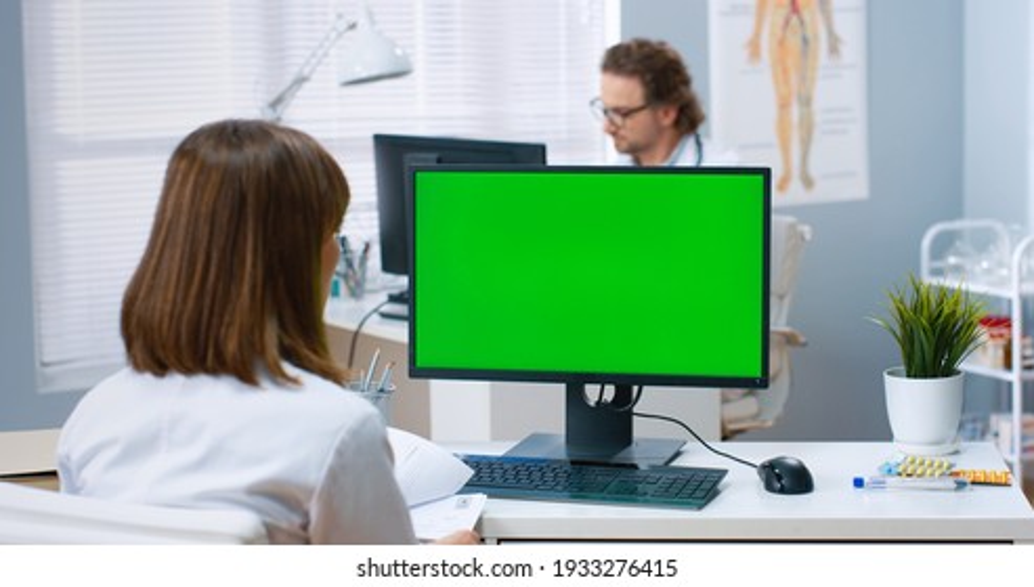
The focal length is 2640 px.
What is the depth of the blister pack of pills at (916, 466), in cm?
358.9
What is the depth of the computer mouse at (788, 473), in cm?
350.2
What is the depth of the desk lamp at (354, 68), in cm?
653.4
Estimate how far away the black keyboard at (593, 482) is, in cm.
355.2
